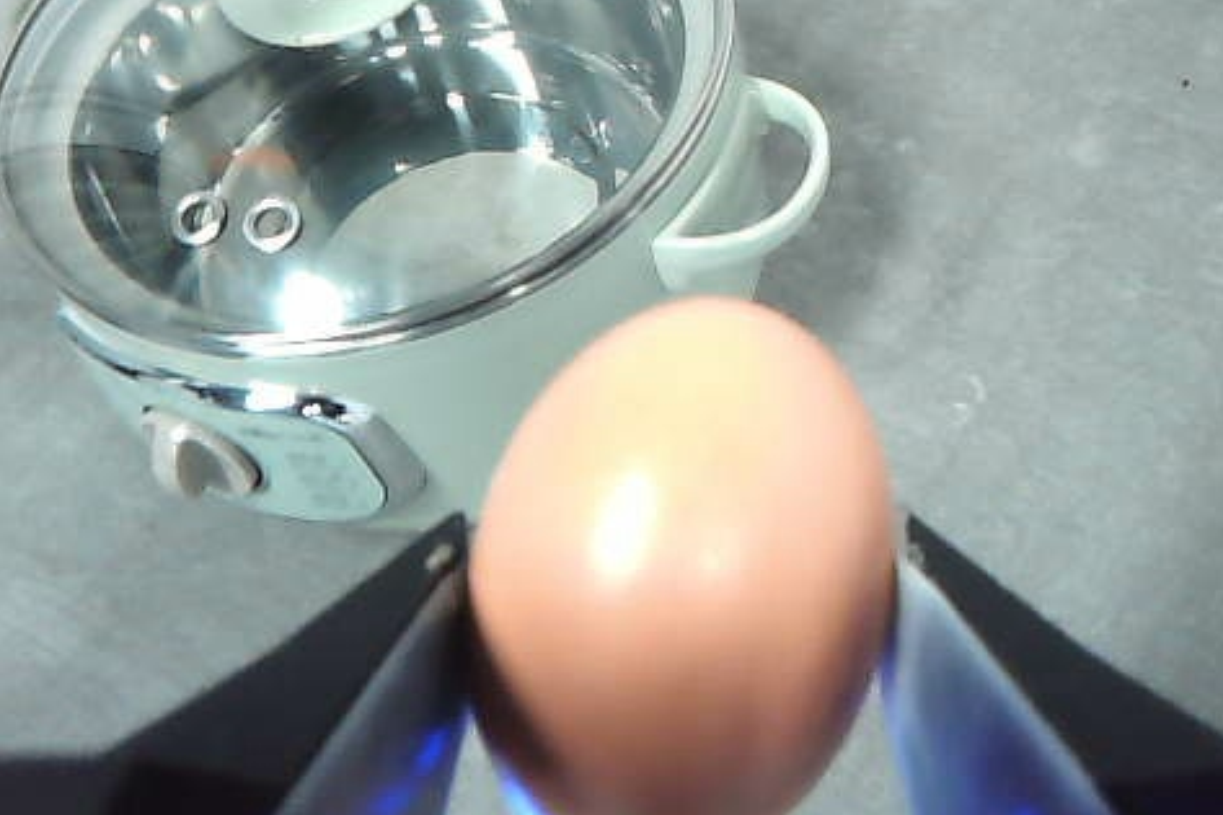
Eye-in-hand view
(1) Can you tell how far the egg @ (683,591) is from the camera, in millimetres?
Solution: 98
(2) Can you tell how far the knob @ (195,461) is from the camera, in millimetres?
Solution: 348
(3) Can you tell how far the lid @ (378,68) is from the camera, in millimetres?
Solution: 471
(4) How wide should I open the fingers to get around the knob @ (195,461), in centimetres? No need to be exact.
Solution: 3
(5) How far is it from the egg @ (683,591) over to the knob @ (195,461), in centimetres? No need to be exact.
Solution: 29
